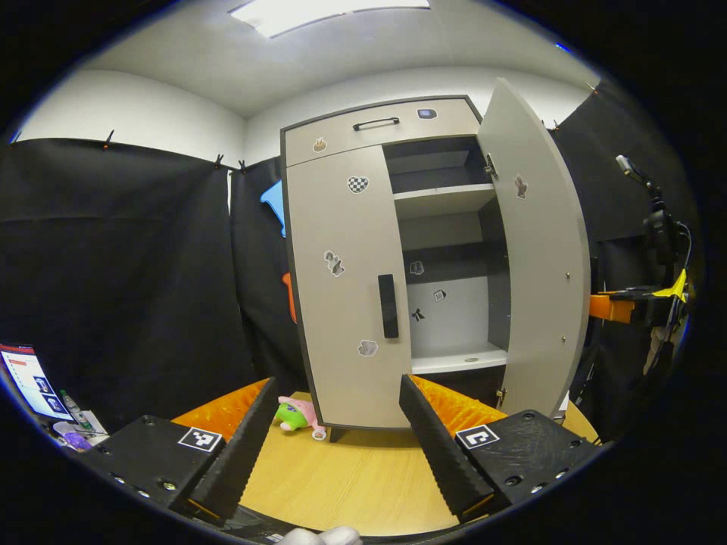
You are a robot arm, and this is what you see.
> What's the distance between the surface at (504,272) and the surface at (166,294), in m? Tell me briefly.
The real-world distance between the surface at (504,272) and the surface at (166,294) is approximately 1.161m.
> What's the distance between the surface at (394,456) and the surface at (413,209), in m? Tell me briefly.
The real-world distance between the surface at (394,456) and the surface at (413,209) is approximately 0.775m.
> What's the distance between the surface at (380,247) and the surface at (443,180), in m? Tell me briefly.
The real-world distance between the surface at (380,247) and the surface at (443,180) is approximately 0.423m.
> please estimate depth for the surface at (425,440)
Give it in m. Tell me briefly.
From the lens, the surface at (425,440) is about 0.087m away.
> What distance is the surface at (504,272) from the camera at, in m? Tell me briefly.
The surface at (504,272) lies at roughly 0.525m from the camera.
